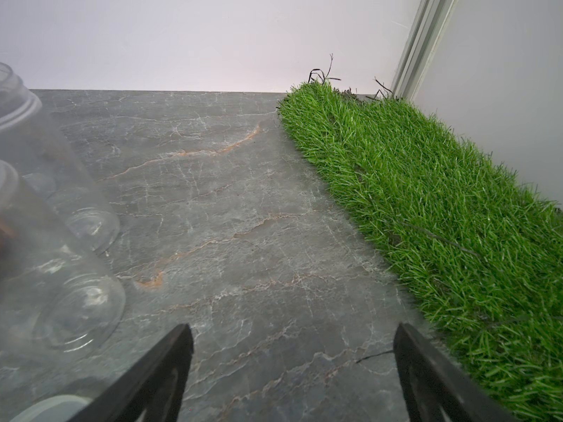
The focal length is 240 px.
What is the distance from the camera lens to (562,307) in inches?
5.70

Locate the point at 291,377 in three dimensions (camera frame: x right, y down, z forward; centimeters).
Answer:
(0.7, 9.7, 15.0)

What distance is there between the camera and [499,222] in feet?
0.63

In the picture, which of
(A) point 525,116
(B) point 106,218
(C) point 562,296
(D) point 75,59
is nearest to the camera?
(C) point 562,296

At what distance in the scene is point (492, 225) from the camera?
7.53 inches

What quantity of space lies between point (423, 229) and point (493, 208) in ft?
0.27

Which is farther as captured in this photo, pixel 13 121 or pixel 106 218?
pixel 106 218

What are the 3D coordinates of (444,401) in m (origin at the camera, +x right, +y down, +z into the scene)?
(0.046, 0.050, 0.066)

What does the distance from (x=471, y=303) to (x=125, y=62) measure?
1.587 feet

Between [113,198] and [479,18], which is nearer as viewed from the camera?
[113,198]

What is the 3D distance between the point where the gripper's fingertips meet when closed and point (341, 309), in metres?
0.09

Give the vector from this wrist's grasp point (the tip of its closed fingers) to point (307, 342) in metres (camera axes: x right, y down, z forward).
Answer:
(0.013, 0.035, 0.067)

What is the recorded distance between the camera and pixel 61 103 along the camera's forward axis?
13.44 inches

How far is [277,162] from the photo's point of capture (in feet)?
0.92

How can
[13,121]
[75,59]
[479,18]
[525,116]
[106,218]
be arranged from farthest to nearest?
[75,59] > [479,18] > [525,116] > [106,218] > [13,121]

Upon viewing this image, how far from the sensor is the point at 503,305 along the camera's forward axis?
0.15 m

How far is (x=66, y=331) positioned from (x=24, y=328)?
0.088 feet

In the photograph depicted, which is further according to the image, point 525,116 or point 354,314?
point 525,116

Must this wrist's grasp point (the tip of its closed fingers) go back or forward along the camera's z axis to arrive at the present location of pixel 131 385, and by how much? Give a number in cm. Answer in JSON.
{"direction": "back", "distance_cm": 3.0}

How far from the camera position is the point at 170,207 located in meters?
0.23

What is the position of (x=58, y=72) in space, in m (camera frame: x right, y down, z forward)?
(-0.327, -0.190, 0.358)

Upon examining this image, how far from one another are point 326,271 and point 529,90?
31.7cm

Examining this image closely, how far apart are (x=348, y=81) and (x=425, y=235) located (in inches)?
12.37

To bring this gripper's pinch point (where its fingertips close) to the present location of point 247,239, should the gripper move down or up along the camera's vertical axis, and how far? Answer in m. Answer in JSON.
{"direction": "up", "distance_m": 0.025}

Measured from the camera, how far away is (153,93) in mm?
375

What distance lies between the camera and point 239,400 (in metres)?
0.14

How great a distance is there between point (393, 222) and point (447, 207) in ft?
0.19
